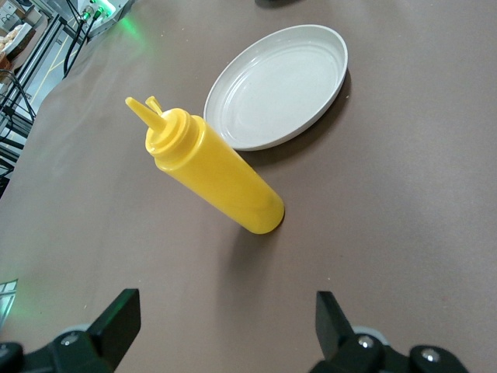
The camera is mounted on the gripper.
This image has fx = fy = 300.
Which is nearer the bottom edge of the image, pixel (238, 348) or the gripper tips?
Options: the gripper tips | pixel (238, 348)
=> pixel (238, 348)
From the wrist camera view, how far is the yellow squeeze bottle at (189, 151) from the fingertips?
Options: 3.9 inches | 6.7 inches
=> 3.9 inches
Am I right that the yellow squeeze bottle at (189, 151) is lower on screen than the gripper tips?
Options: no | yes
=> no
